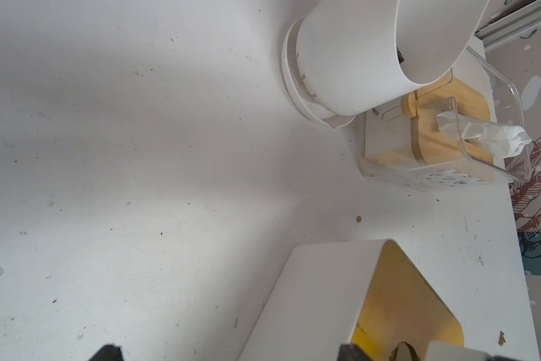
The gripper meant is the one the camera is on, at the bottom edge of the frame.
> need to line the fingers up with the tissue seen at (503, 140), which way, left or right? Answer in JSON.
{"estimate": "right"}
> distance camera the tissue seen at (503, 140)
(Unit: cm) Answer in JSON.
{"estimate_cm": 25.1}
> How far up or down in the gripper frame must the TCP shift to be aligned with the tissue seen at (503, 140) (cm)? Answer in JSON. Count down as positive.
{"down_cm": -1.7}
